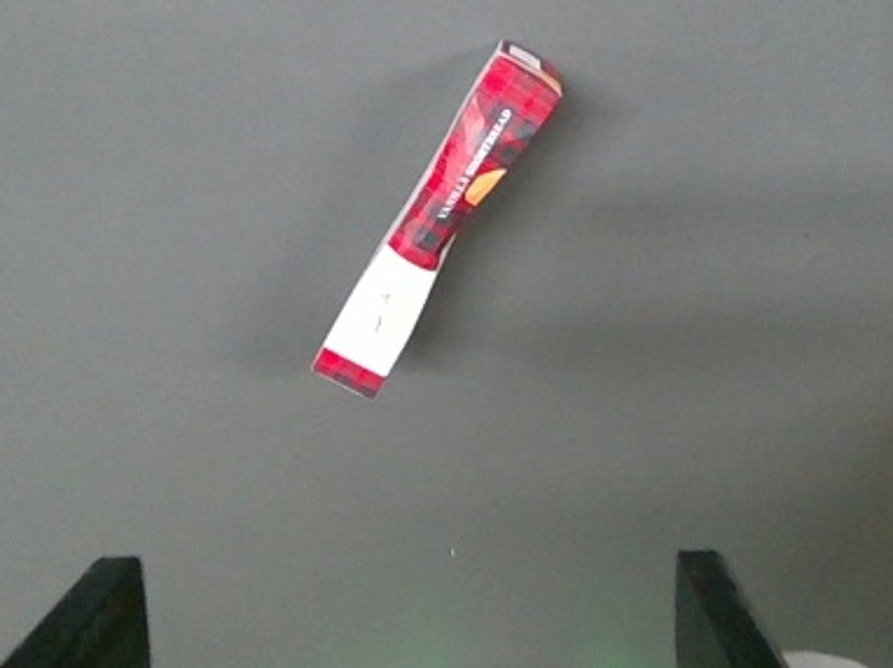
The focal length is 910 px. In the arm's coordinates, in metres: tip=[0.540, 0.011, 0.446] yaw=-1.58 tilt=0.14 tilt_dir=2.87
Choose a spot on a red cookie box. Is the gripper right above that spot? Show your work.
Red cookie box: pixel (438, 218)
Spot straight below the gripper: (468, 173)
Gap right in the picture ≈ -0.018 m
Gap up in the picture ≈ -0.026 m
Picture right, in the arm's axes = (cos(yaw), sin(yaw)) = (cos(-1.58), sin(-1.58)) = (-0.009, -1.000)
Picture up, in the arm's axes = (-sin(yaw), cos(yaw)) = (1.000, -0.009)
Move = gap right × picture right + gap up × picture up = -0.018 × (-0.009, -1.000) + (-0.026) × (1.000, -0.009) = (-0.026, 0.018) m
New position = tip + move = (0.540, 0.011) + (-0.026, 0.018) = (0.514, 0.029) m
Distance to move = √((-0.026)² + 0.018²) = 0.032 m
Lined up (within 0.02 m)? 0.032 ≥ 0.02, so no
